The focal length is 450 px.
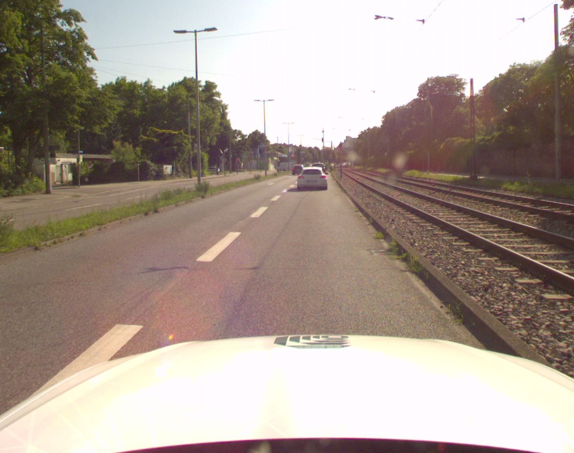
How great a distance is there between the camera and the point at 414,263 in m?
6.69

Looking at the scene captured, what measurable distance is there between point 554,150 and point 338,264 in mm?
26653

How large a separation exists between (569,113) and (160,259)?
89.2ft

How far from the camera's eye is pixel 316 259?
7.46 metres

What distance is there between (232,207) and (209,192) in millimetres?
7140

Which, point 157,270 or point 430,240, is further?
point 430,240

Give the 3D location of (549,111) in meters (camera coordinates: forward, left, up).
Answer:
(27.84, -16.92, 7.29)

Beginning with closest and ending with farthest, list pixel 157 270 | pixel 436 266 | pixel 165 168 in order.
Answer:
pixel 436 266 → pixel 157 270 → pixel 165 168

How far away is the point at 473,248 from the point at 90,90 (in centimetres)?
2969

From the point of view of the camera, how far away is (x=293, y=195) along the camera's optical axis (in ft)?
74.2

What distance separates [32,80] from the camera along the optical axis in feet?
104

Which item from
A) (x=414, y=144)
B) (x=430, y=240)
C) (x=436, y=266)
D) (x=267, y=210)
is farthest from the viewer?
(x=414, y=144)

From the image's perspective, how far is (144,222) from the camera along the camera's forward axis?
1269 centimetres

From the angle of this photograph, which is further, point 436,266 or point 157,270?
point 157,270

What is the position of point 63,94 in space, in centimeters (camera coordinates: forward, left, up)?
(2764, 1369, 803)

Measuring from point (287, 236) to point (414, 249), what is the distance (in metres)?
3.11

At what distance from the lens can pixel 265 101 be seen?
1960 inches

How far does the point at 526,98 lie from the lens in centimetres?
2839

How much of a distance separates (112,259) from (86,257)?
0.50 m

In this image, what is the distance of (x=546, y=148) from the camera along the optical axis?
2873cm

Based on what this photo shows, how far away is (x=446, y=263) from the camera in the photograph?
6542 mm

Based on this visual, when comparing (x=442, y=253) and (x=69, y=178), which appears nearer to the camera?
(x=442, y=253)

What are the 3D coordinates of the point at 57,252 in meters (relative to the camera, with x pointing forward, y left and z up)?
(8.61, 4.16, -0.42)
